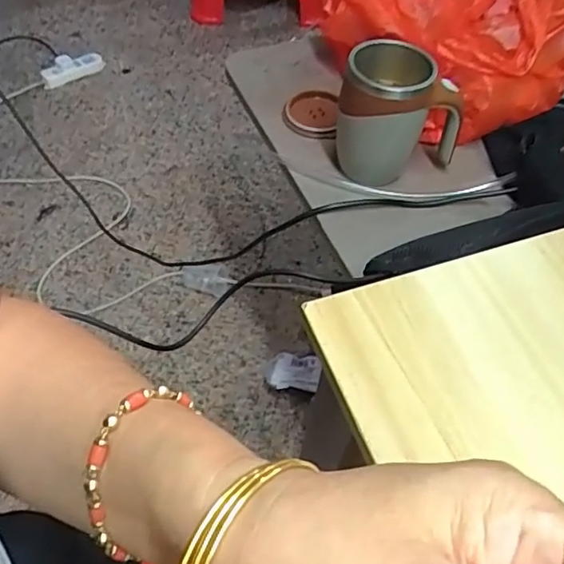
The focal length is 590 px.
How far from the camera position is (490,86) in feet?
2.16

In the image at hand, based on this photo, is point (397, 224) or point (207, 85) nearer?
point (397, 224)

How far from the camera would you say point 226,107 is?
1.47 meters

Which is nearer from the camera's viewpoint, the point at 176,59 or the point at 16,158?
the point at 16,158

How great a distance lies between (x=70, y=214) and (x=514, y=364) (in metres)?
1.14

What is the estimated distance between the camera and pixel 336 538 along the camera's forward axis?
148 millimetres

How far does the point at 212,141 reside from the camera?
1.41 meters

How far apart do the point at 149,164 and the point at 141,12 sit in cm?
64.5

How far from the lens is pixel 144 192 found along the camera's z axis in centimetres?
135.8

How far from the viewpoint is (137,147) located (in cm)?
144.8

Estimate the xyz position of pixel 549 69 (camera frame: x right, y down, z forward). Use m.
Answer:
(0.312, -0.248, 0.690)

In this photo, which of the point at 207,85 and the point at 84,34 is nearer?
the point at 207,85

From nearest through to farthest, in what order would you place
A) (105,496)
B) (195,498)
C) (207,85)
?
1. (195,498)
2. (105,496)
3. (207,85)

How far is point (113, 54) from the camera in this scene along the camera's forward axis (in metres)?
1.62

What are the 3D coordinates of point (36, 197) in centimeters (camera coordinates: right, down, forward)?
(-55.1, -18.9, 132.6)

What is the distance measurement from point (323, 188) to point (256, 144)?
74.7cm

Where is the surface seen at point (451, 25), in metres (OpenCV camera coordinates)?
(0.191, -0.288, 0.664)

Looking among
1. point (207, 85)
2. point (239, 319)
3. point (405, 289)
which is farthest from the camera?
point (207, 85)

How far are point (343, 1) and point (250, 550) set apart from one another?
68.9 centimetres

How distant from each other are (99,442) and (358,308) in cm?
18.7

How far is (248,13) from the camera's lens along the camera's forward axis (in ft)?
5.51

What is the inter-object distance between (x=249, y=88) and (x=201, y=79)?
0.88 metres

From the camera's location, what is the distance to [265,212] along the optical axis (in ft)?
4.33
